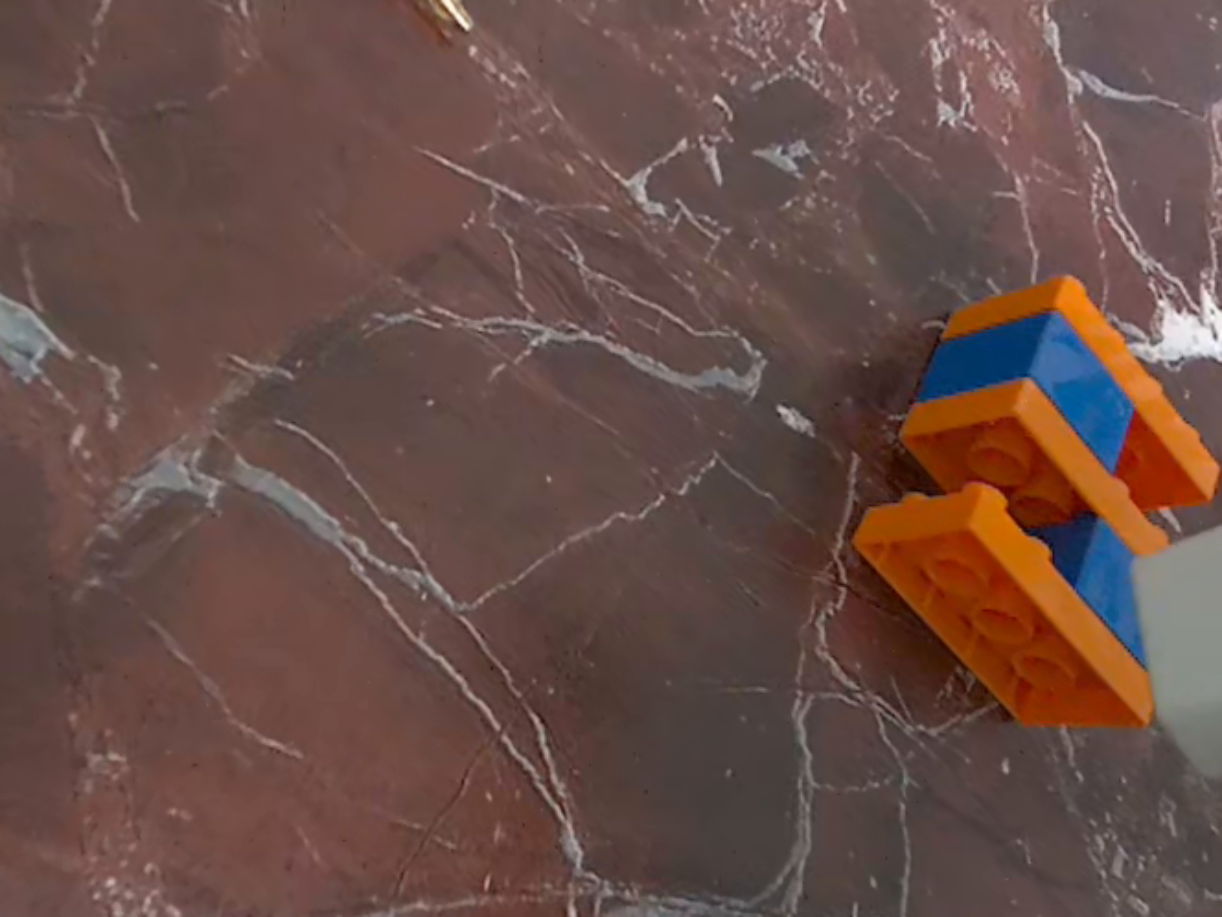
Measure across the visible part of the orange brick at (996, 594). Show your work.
Actual size ≈ 6.8 cm
Edges: (907, 499), (1121, 726)
Size in the image = √((1121 − 907)² + (726 − 499)²) = 312 px
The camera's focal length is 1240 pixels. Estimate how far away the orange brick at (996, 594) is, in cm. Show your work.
Depth = focal length × actual size ÷ size in the image = 1240 × 6.8 ÷ 312 = 27.0 cm
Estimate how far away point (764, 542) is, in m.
0.26
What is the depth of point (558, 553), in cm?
23.3
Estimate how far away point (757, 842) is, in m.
0.25
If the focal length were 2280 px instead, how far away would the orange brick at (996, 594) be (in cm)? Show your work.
Depth = focal length × actual size ÷ size in the image = 2280 × 6.8 ÷ 312 = 49.7 cm
